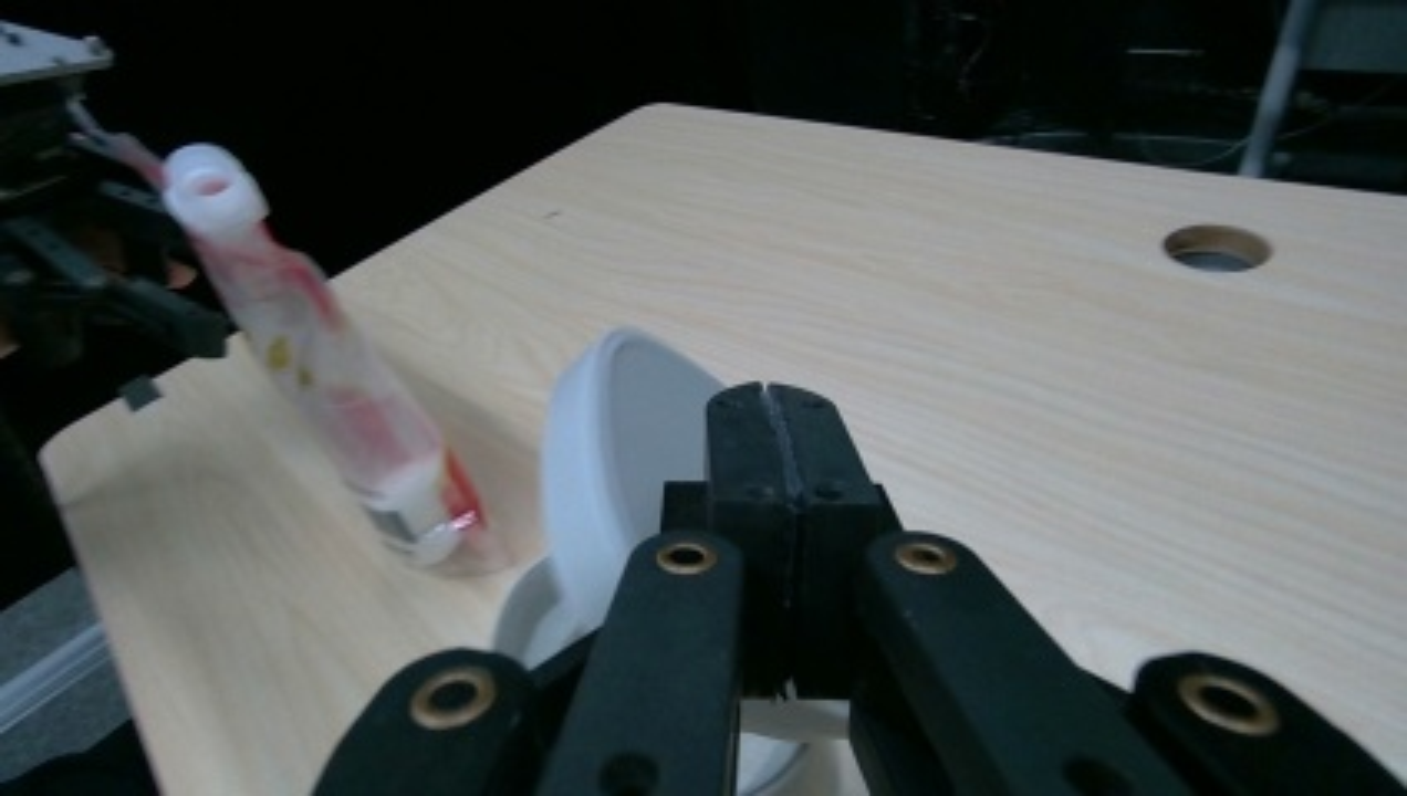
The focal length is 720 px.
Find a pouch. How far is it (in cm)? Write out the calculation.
Position in the image: (323, 376)
Edge pixels: (281, 388), (359, 332)
Size in pixels = sqrt((359 - 281)**2 + (388 - 332)**2) = 96 px
Physical size ~ 3.3 cm
Distance = focal length * physical size / size in pixels = 720 * 3.3 / 96 = 24.8 cm
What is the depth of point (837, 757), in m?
0.236
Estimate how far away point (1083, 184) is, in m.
0.463
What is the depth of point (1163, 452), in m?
0.296
